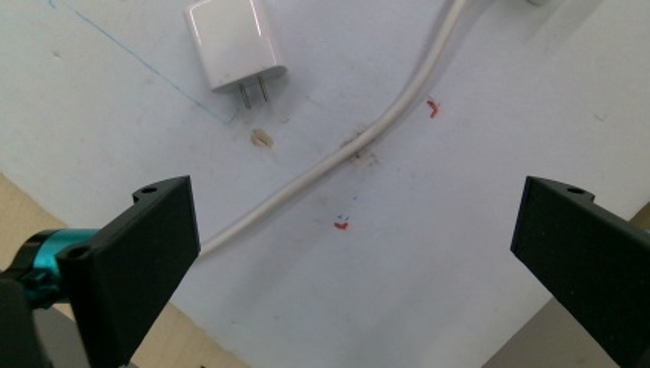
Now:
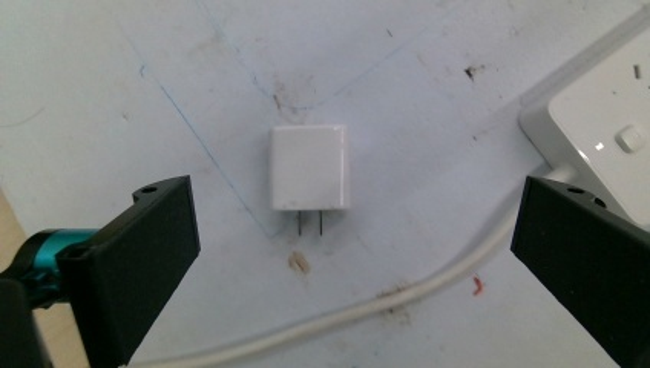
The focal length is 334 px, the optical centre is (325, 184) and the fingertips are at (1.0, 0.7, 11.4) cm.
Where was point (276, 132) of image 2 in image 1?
[191, 12]
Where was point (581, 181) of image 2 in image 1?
out of view
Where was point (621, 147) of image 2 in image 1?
out of view
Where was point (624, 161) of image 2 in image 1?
out of view
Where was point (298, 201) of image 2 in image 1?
[231, 72]
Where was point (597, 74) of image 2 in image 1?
out of view
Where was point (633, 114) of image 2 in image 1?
out of view
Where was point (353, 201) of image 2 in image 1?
[289, 61]
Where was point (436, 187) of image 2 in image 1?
[368, 23]
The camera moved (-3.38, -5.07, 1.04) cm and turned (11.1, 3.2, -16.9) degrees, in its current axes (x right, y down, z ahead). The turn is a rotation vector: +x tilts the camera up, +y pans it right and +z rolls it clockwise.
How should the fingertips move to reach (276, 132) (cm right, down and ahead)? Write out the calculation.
Same point in image 1: (191, 12)
Lens distortion: small
Without the rotation = (191, 12) rotated by (-11.1, -3.2, 16.9) degrees = (225, 53)
Parallax in y = 53 - 132 = -79 px
Pixels from centre = 53 - 184 = -131 px
Depth = (focal length · move down - pixels from centre · move ahead) / parallax = (334 · (-5.07) - (-131) · 1.04) / (-79) = (-1693.38 - (-136.24)) / (-79) = -1557.14 / (-79) = 19.7 cm
Right of the camera = (x - centre x) · depth / focal length = (276 - 325) · 19.7 / 334 = -2.9 cm
Down from the camera = (y - centre y) · depth / focal length = (132 - 184) · 19.7 / 334 = -3.1 cm
Offset = (right, down, depth) - fingertips = (-2.9, -3.1, 19.7) - (1.0, 0.7, 11.4) = (-3.9, -3.8, 8.3) cm
Between the fingers? no
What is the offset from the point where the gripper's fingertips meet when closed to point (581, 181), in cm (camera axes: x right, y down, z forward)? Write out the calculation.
Same point in image 1: out of view, so can't triangulate
Depth ≈ 19.1 cm
Right of the camera ≈ 14.8 cm
Down from the camera ≈ -0.1 cm
Offset = (right, down, depth) - fingertips = (14.8, -0.1, 19.1) - (1.0, 0.7, 11.4) = (13.8, -0.8, 7.7) cm
Between the fingers? no
